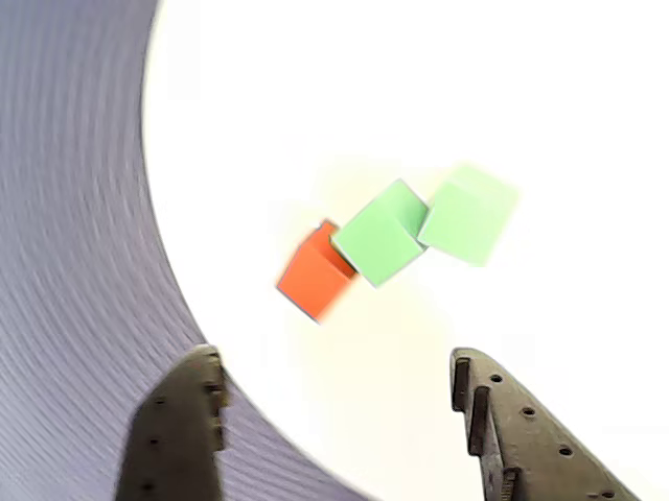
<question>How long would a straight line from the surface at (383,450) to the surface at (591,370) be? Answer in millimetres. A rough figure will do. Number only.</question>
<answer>83</answer>
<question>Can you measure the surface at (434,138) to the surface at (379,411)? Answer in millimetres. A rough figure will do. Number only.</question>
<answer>102</answer>
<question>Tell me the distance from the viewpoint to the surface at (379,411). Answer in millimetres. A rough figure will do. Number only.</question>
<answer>208</answer>
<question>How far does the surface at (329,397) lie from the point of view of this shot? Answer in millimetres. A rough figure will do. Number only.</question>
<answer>206</answer>
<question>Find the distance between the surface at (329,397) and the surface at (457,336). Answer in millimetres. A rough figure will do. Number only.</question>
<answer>52</answer>
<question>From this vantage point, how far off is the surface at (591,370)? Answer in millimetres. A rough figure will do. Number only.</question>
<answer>190</answer>
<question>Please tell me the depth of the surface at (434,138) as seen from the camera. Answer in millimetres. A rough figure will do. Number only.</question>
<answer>180</answer>
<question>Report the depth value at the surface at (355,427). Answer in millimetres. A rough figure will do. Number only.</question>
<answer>205</answer>
